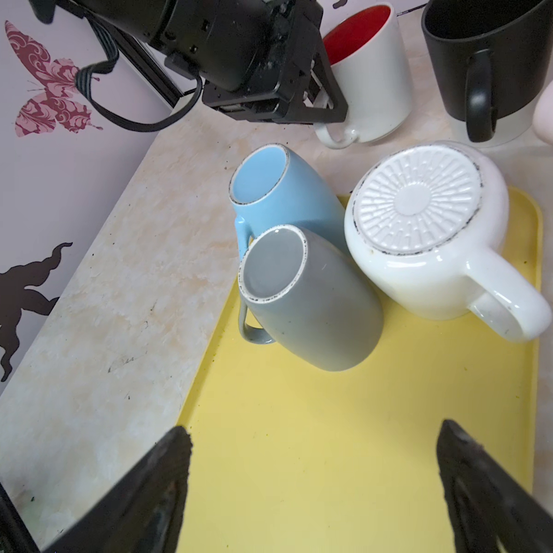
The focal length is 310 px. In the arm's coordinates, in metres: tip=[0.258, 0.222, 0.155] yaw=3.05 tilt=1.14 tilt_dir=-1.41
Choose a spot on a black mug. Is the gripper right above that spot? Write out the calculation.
Black mug: at (488, 39)
Going straight down, the gripper lands at: (416, 466)
Gap right in the image ~ 0.112 m
Gap up in the image ~ 0.208 m
Image right, in the arm's axes = (cos(yaw), sin(yaw)) = (cos(3.05), sin(3.05)) = (-0.996, 0.091)
Image up, in the arm's axes = (-sin(yaw), cos(yaw)) = (-0.091, -0.996)
Move = gap right * image right + gap up * image up = 0.112 * (-0.996, 0.091) + 0.208 * (-0.091, -0.996) = (-0.130, -0.197) m
Goal = tip + move = (0.258, 0.222) + (-0.130, -0.197) = (0.128, 0.025) m
Distance to move = sqrt((-0.130)**2 + (-0.197)**2) = 0.236 m
Lined up (within 0.02 m)? 0.236 >= 0.02, so no
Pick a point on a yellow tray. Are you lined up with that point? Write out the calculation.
Yellow tray: at (313, 467)
Going straight down, the gripper lands at: (416, 466)
Gap right in the image ~ -0.074 m
Gap up in the image ~ 0.002 m
Image right, in the arm's axes = (cos(yaw), sin(yaw)) = (cos(3.05), sin(3.05)) = (-0.996, 0.091)
Image up, in the arm's axes = (-sin(yaw), cos(yaw)) = (-0.091, -0.996)
Move = gap right * image right + gap up * image up = -0.074 * (-0.996, 0.091) + 0.002 * (-0.091, -0.996) = (0.074, -0.009) m
Goal = tip + move = (0.258, 0.222) + (0.074, -0.009) = (0.332, 0.213) m
Distance to move = sqrt(0.074**2 + (-0.009)**2) = 0.075 m
Lined up (within 0.02 m)? 0.075 >= 0.02, so no
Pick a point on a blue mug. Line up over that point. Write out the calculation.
Blue mug: at (279, 192)
Going straight down, the gripper lands at: (416, 466)
Gap right in the image ~ -0.042 m
Gap up in the image ~ 0.156 m
Image right, in the arm's axes = (cos(yaw), sin(yaw)) = (cos(3.05), sin(3.05)) = (-0.996, 0.091)
Image up, in the arm's axes = (-sin(yaw), cos(yaw)) = (-0.091, -0.996)
Move = gap right * image right + gap up * image up = -0.042 * (-0.996, 0.091) + 0.156 * (-0.091, -0.996) = (0.028, -0.159) m
Goal = tip + move = (0.258, 0.222) + (0.028, -0.159) = (0.286, 0.063) m
Distance to move = sqrt(0.028**2 + (-0.159)**2) = 0.161 m
Lined up to begin with (within 0.02 m)? 0.161 >= 0.02, so no
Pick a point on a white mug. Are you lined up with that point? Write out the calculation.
White mug: at (381, 81)
Going straight down, the gripper lands at: (416, 466)
Gap right in the image ~ 0.042 m, ignoring height (the point only appears left of the landing spot because of the viewpoint)
Gap up in the image ~ 0.259 m
Image right, in the arm's axes = (cos(yaw), sin(yaw)) = (cos(3.05), sin(3.05)) = (-0.996, 0.091)
Image up, in the arm's axes = (-sin(yaw), cos(yaw)) = (-0.091, -0.996)
Move = gap right * image right + gap up * image up = 0.042 * (-0.996, 0.091) + 0.259 * (-0.091, -0.996) = (-0.065, -0.254) m
Goal = tip + move = (0.258, 0.222) + (-0.065, -0.254) = (0.193, -0.032) m
Distance to move = sqrt((-0.065)**2 + (-0.254)**2) = 0.262 m
Lined up (within 0.02 m)? 0.262 >= 0.02, so no
